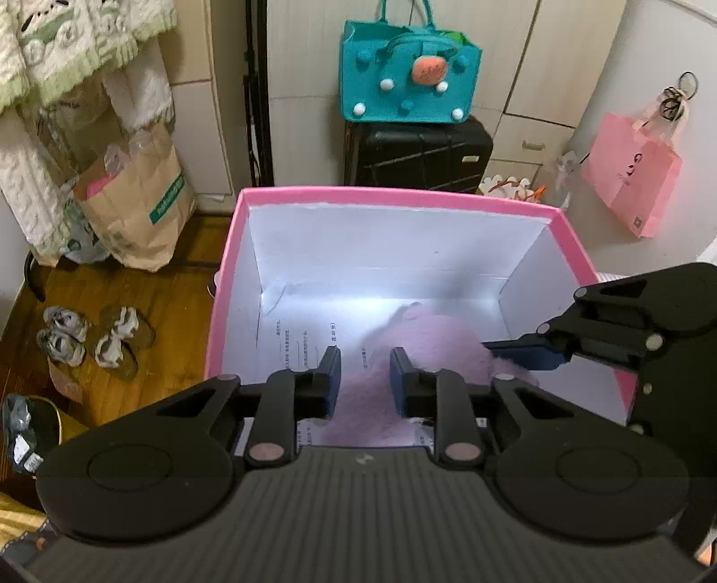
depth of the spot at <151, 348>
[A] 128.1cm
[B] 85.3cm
[B] 85.3cm
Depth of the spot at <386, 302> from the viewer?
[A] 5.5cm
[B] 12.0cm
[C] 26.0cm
[C] 26.0cm
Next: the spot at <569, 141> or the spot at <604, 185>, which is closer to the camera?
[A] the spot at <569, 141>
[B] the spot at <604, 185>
[B] the spot at <604, 185>
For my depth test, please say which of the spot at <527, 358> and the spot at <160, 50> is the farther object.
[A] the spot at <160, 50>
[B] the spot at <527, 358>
[A] the spot at <160, 50>
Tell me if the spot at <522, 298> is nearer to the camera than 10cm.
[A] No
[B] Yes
[A] No
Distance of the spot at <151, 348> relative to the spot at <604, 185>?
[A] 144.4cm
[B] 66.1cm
[A] 144.4cm
